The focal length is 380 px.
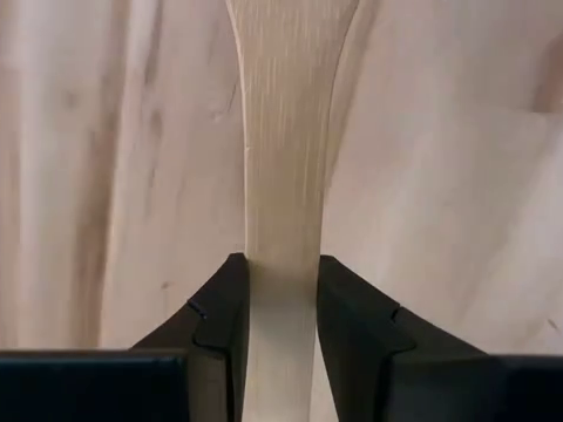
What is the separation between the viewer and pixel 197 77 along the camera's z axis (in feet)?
0.51

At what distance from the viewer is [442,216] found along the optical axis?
7.22 inches

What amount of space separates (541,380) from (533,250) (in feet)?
0.59

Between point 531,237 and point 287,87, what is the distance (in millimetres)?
160

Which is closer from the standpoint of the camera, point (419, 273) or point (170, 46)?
point (170, 46)

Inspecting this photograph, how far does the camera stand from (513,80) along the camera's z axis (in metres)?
0.16

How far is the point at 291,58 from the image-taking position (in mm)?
84

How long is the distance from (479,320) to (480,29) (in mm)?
139

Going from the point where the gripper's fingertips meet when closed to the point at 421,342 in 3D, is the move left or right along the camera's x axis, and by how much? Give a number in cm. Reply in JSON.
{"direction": "right", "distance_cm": 2.2}

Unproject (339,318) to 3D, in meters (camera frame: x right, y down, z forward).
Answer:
(0.012, 0.023, 0.082)

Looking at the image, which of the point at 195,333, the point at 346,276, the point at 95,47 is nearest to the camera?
the point at 195,333

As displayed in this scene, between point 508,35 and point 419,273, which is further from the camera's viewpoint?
point 419,273

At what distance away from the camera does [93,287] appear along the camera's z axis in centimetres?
18.7

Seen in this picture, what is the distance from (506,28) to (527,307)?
0.13 m

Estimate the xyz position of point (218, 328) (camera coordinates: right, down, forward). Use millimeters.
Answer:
(-11, 21, 65)

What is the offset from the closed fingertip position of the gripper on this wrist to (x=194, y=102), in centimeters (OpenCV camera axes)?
(-3.8, -6.7, 5.0)

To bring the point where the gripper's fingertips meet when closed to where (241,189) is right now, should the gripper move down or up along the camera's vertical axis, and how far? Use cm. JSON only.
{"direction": "up", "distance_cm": 3.0}

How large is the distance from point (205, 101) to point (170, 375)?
0.466 ft

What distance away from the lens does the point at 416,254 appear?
0.622ft

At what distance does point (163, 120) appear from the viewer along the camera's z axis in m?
0.16

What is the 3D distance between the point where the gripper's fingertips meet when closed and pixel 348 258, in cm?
8.5

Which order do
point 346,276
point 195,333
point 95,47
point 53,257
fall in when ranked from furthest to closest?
point 53,257 > point 95,47 > point 346,276 > point 195,333

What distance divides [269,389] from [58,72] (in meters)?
0.15

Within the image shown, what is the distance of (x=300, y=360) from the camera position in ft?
0.34

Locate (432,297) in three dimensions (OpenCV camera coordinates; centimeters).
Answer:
(7.6, 4.4, 19.8)

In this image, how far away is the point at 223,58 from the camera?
155 millimetres

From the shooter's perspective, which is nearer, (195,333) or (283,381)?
(195,333)
